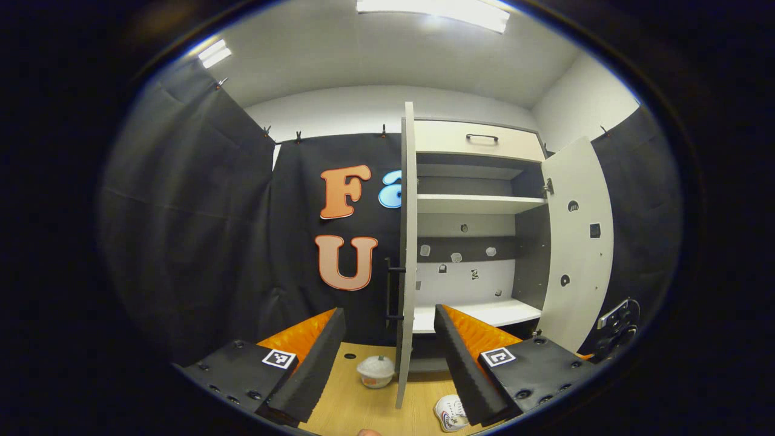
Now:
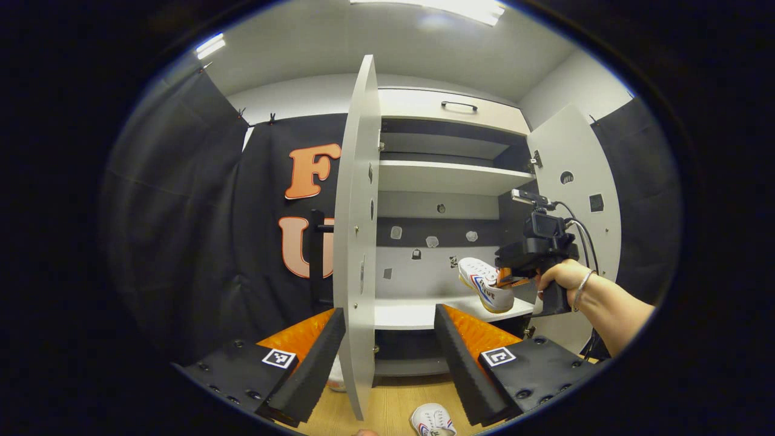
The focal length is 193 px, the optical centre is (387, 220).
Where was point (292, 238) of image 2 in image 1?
[329, 254]
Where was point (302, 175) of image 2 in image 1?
[335, 196]
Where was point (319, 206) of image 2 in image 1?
[353, 225]
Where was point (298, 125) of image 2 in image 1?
[325, 145]
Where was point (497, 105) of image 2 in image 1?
[515, 132]
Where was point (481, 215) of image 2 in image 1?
[500, 232]
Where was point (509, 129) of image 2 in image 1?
[526, 158]
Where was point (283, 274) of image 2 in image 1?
[320, 286]
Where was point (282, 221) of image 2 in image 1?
[318, 239]
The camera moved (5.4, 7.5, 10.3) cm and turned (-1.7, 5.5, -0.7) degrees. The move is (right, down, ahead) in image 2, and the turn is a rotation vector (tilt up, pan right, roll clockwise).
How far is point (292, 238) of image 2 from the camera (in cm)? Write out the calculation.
In image 1: (329, 254)
Lens distortion: too large to triangulate
Estimated depth ≈ 87.6 cm
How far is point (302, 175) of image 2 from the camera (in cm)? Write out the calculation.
In image 1: (335, 196)
Lens distortion: too large to triangulate
Estimated depth ≈ 93.3 cm
